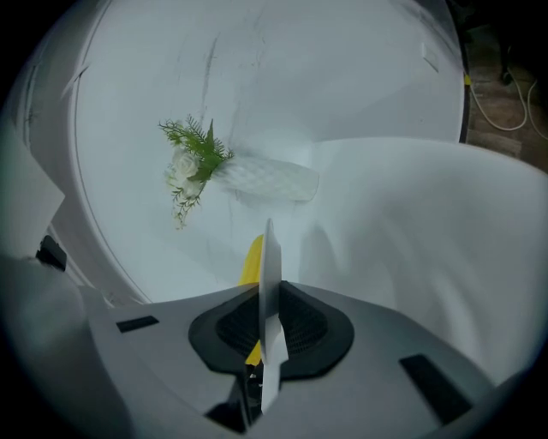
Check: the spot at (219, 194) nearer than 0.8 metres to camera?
Yep
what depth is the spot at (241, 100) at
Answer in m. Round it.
0.26
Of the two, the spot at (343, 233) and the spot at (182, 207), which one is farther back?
spot at (182, 207)
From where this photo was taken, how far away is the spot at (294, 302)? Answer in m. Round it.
0.08
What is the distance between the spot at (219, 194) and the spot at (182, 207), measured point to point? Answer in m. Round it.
0.15
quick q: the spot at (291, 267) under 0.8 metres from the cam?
Yep
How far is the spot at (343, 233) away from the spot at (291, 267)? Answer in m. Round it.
0.24
